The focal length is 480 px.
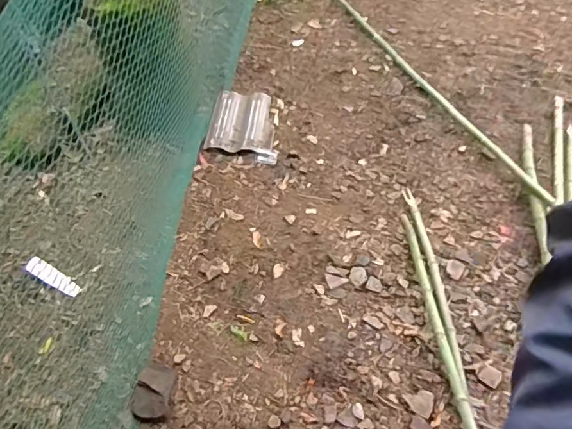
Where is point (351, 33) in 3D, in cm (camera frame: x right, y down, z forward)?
(32.4, -91.1, 262.0)

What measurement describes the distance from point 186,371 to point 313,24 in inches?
81.20

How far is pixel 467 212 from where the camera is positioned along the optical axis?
1.812 metres

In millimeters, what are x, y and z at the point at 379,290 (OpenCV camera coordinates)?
(297, 248, 1572)

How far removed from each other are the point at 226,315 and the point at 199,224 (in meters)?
0.439

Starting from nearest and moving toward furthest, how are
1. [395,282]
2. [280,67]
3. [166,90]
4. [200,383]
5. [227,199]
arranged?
[200,383] < [395,282] < [227,199] < [166,90] < [280,67]

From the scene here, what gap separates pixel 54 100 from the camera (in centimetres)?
198.2

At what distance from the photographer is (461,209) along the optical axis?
1.820 metres

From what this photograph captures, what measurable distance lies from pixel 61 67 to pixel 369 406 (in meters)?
1.799

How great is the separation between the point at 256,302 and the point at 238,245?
9.95 inches

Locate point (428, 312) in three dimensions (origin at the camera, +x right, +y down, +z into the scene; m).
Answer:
(0.433, 0.303, 1.504)

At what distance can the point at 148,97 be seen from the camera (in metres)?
2.078

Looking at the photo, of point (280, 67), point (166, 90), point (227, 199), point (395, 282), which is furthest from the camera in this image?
point (280, 67)

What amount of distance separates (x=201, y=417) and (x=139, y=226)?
78.3 centimetres

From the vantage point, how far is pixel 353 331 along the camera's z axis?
1.472 m

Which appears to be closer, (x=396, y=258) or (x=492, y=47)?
(x=396, y=258)

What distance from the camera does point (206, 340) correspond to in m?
1.468

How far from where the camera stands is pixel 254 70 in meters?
2.467

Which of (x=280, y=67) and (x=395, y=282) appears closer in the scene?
(x=395, y=282)

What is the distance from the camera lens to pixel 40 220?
6.061 feet

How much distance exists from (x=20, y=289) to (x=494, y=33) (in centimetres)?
246.2

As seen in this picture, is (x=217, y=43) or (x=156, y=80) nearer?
(x=156, y=80)

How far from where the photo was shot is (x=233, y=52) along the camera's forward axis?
252.3cm
